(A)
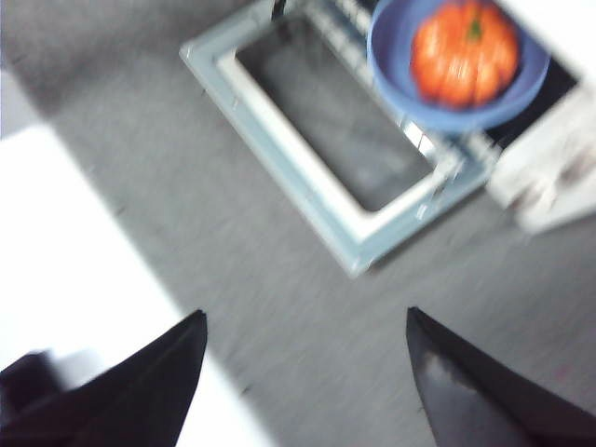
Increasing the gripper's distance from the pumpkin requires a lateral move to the left.
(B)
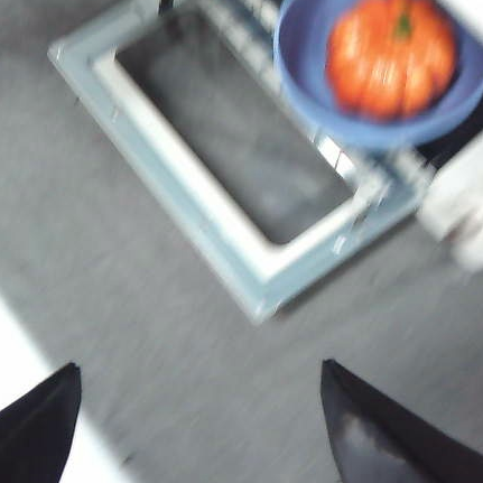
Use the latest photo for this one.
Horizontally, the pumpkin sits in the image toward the right.
